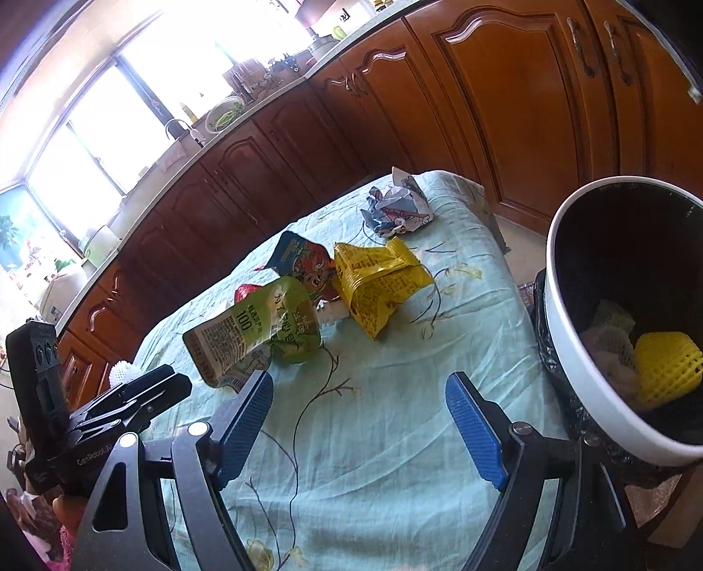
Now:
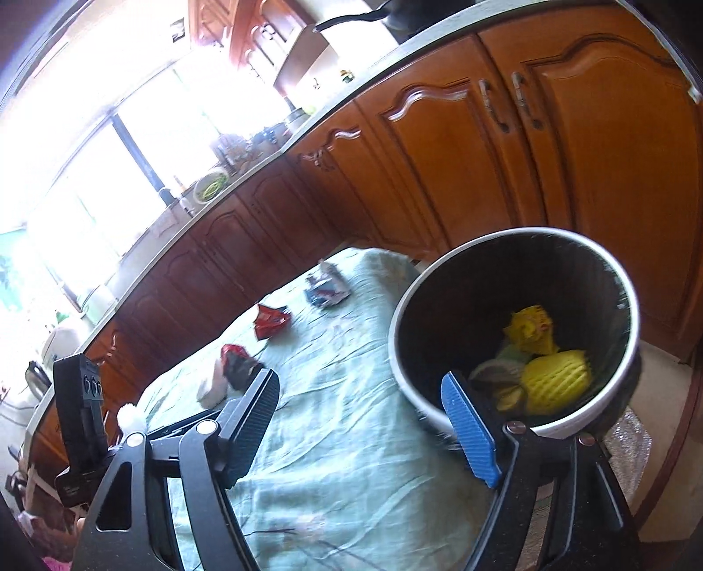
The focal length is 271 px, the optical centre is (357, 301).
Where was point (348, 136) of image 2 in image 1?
[390, 58]
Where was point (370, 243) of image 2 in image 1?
hidden
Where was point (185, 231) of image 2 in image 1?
[195, 161]
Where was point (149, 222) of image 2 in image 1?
[156, 157]
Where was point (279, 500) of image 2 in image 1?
[347, 545]
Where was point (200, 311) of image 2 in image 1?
[208, 246]
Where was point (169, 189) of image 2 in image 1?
[179, 121]
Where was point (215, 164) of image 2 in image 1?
[229, 94]
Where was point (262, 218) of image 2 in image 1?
[281, 146]
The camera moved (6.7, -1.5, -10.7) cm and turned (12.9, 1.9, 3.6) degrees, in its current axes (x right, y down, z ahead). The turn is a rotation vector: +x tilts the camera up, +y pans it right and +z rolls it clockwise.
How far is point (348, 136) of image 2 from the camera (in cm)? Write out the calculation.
Same point in image 1: (390, 58)
Lens distortion: too large to triangulate
Depth by eye ≈ 81.1 cm
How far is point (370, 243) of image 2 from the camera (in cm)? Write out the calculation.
Same point in image 1: hidden, so can't triangulate
Depth by eye ≈ 143.1 cm
